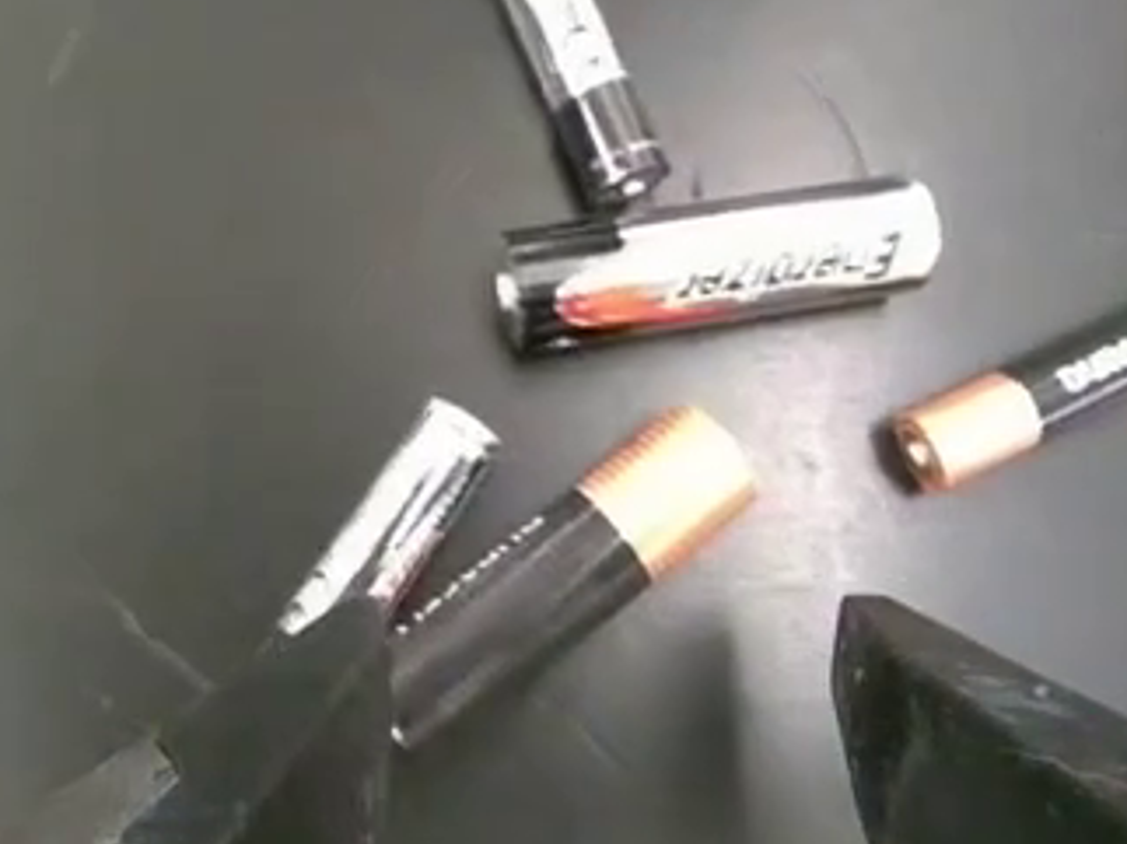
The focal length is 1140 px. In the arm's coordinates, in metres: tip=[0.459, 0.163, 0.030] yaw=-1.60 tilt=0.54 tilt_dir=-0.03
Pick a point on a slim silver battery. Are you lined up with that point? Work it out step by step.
Slim silver battery: at (386, 513)
Going straight down, the gripper lands at: (587, 648)
Error right in the picture ≈ -0.023 m
Error up in the picture ≈ 0.015 m
Picture right, in the arm's axes = (cos(yaw), sin(yaw)) = (cos(-1.60), sin(-1.60)) = (-0.029, -1.000)
Picture up, in the arm's axes = (-sin(yaw), cos(yaw)) = (1.000, -0.029)
Move = error right × picture right + error up × picture up = -0.023 × (-0.029, -1.000) + 0.015 × (1.000, -0.029) = (0.016, 0.023) m
Goal = tip + move = (0.459, 0.163) + (0.016, 0.023) = (0.475, 0.186) m
Distance to move = √(0.016² + 0.023²) = 0.028 m
Lined up (within 0.02 m)? 0.028 ≥ 0.02, so no
